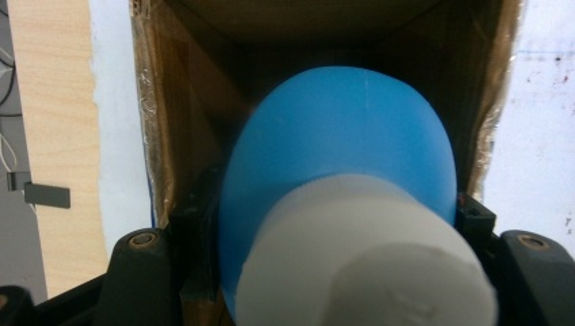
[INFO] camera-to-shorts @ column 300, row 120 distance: No shorts in view
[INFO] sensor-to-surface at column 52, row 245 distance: 303 mm
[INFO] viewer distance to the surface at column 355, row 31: 162 mm
